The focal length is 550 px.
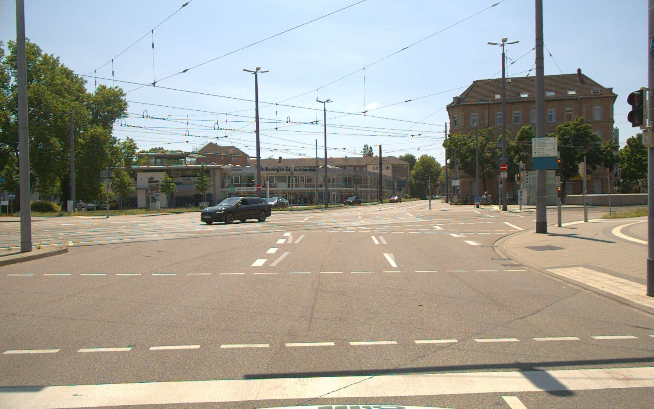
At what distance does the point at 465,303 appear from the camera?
821 centimetres

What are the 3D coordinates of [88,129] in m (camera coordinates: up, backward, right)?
(8.52, -68.66, -30.48)

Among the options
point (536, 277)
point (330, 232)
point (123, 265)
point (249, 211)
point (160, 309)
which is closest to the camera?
point (160, 309)

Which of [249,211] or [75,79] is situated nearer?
[249,211]

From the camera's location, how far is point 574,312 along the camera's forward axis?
25.2 ft

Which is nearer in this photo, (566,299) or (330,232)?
(566,299)

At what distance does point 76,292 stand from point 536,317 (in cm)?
702

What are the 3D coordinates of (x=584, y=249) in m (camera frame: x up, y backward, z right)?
(-1.30, -15.55, 7.12)

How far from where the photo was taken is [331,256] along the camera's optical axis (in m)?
14.8

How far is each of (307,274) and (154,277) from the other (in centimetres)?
305

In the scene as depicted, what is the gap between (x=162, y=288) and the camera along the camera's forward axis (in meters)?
9.51

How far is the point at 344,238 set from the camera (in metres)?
20.5

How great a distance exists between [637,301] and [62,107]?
69.7m

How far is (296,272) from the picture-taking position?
11789mm

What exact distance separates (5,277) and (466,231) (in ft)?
59.7

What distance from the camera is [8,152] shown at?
62551mm

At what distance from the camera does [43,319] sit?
7.03 metres

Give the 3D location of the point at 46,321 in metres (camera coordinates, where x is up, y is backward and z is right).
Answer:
(-1.43, -6.86, -3.56)

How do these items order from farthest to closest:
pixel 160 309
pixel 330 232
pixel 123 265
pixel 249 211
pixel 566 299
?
pixel 249 211 → pixel 330 232 → pixel 123 265 → pixel 566 299 → pixel 160 309

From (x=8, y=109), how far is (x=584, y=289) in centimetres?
6523

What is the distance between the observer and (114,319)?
23.0 ft

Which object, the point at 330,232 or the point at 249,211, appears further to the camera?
the point at 249,211

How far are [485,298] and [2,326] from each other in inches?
265
